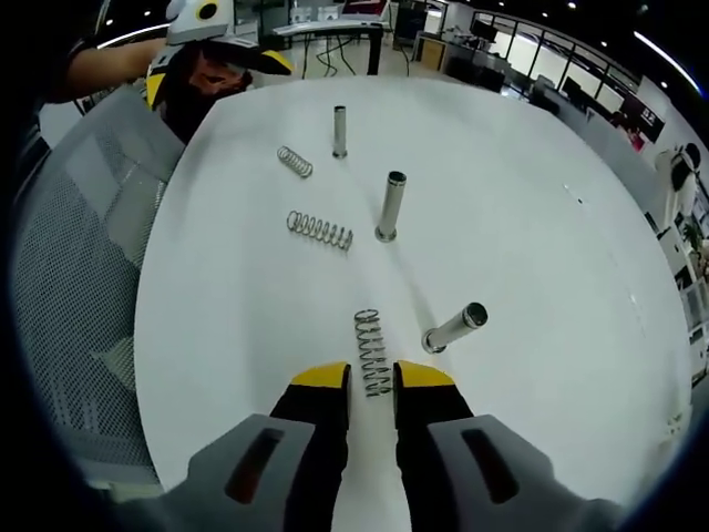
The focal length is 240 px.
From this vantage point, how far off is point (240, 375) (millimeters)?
Its depth is about 118 millimeters.
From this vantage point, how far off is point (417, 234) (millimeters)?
Its depth is about 184 millimeters.
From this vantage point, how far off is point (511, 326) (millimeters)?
Its depth is about 146 millimeters.
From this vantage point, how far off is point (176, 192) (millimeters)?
Its depth is about 201 millimeters.
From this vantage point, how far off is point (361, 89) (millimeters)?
Its depth is about 382 millimeters.
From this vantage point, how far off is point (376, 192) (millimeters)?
Its depth is about 207 millimeters.
